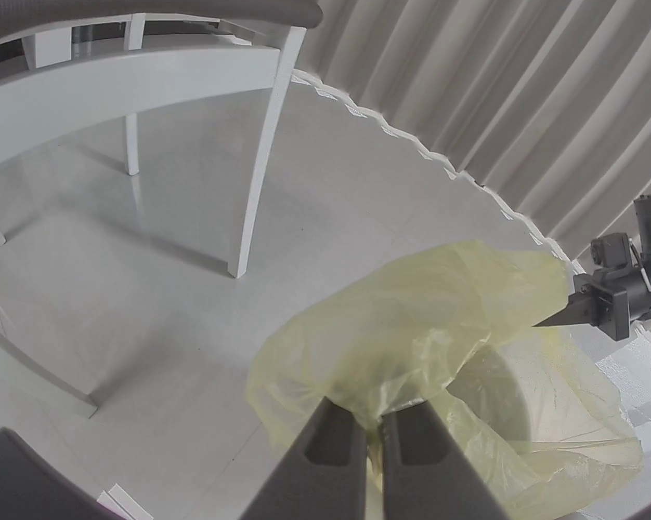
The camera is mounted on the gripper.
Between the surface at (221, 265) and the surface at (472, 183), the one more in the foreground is the surface at (221, 265).
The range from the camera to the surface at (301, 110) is 105.7 cm.
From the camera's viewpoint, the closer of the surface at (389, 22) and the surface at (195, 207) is the surface at (195, 207).
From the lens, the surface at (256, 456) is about 34.5 cm away.
